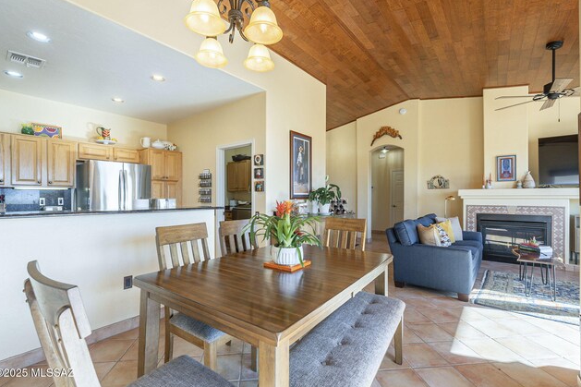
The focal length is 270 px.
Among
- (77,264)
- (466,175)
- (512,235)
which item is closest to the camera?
(77,264)

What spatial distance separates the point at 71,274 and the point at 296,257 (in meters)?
1.81

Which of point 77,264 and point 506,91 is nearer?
point 77,264

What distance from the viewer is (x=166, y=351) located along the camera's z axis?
1.69 meters

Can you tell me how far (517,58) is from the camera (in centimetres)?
423

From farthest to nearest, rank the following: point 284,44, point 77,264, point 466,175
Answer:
point 466,175 > point 284,44 > point 77,264

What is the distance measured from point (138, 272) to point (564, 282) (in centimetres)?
532

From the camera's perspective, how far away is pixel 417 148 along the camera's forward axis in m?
6.25

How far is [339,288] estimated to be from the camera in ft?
4.27

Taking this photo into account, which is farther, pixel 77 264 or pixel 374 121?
pixel 374 121

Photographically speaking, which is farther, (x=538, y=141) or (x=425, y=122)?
(x=425, y=122)

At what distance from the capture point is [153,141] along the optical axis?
540 centimetres

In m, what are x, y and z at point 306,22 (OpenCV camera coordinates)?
(0.19, -2.07, 3.26)

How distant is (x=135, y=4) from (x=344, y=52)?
275cm

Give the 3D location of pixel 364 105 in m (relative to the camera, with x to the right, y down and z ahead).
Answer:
(1.73, -2.06, 6.30)

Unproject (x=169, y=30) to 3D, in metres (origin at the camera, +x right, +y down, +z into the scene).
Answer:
(-1.21, -1.64, 2.68)

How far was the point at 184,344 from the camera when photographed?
2183 mm

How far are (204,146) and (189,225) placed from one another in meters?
3.21

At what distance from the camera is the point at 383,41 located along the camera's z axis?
3800mm

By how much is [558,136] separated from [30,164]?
8831mm

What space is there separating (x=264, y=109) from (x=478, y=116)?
15.9ft

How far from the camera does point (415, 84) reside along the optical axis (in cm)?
544

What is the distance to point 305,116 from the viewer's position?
4.62m
